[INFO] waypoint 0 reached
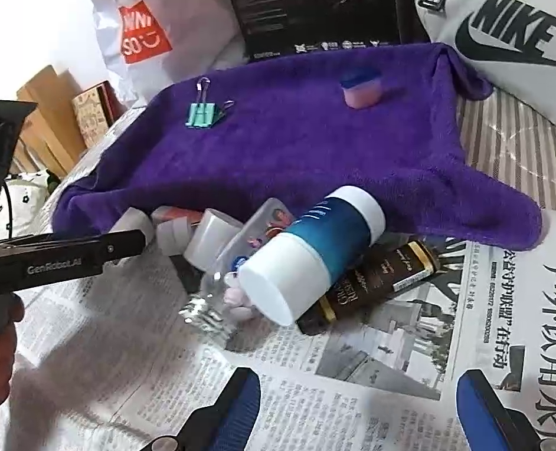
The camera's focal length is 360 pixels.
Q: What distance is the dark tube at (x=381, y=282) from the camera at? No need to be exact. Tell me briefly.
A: Depth: 17cm.
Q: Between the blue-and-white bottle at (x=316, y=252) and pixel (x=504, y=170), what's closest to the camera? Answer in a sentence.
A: That would be the blue-and-white bottle at (x=316, y=252).
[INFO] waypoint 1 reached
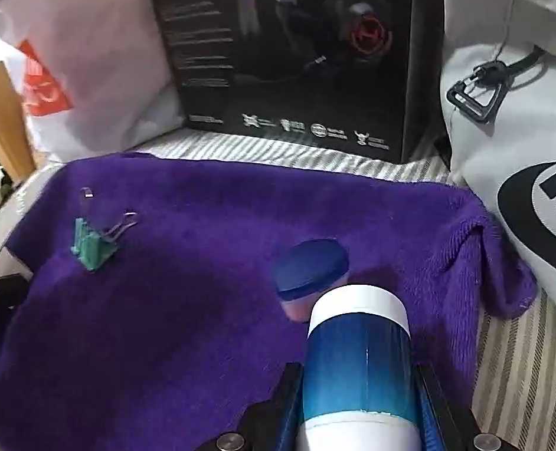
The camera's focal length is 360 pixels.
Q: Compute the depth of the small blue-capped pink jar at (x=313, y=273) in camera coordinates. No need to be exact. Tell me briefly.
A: Around 15cm.
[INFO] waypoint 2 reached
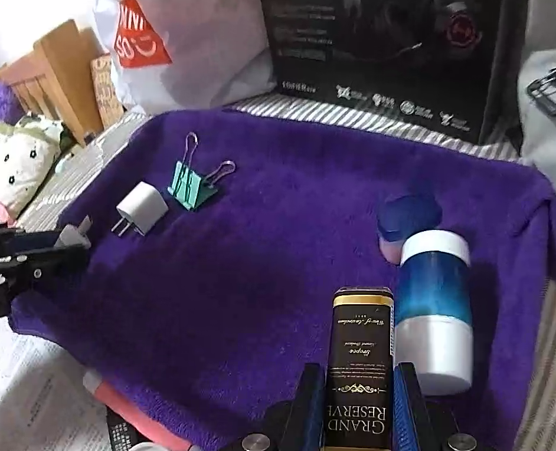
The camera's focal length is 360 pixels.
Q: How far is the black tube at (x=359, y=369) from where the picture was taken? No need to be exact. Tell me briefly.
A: Depth: 11cm.
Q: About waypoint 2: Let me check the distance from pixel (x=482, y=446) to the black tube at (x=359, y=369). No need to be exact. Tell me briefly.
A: 5cm
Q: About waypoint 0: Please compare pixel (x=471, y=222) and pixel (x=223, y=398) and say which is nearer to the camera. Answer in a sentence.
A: The closer one is pixel (x=223, y=398).
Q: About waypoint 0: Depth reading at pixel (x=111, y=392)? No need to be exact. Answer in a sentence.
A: It's about 19cm away.
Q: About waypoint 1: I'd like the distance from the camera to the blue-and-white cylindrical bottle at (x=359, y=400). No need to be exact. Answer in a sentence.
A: The camera is 8cm from the blue-and-white cylindrical bottle at (x=359, y=400).
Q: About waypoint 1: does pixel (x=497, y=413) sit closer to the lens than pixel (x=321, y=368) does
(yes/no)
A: No
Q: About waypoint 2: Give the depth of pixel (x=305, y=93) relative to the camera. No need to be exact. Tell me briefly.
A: Roughly 34cm.
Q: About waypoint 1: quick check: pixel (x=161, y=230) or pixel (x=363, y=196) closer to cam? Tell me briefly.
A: Should be pixel (x=363, y=196).
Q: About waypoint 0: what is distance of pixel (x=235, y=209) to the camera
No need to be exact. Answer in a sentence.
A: I'd say 23cm.
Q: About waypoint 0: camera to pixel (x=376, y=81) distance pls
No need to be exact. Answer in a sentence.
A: I'd say 29cm.
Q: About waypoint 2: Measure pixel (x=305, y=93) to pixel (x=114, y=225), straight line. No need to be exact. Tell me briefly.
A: Approximately 21cm.
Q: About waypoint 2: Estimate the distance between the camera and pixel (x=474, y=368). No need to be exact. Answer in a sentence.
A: It's roughly 14cm from the lens.
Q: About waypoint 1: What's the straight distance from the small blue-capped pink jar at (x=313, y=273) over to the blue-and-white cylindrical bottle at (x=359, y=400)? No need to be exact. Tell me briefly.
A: About 8cm apart.
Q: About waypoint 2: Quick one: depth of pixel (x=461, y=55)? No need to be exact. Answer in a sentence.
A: Pixel (x=461, y=55) sits about 22cm away.
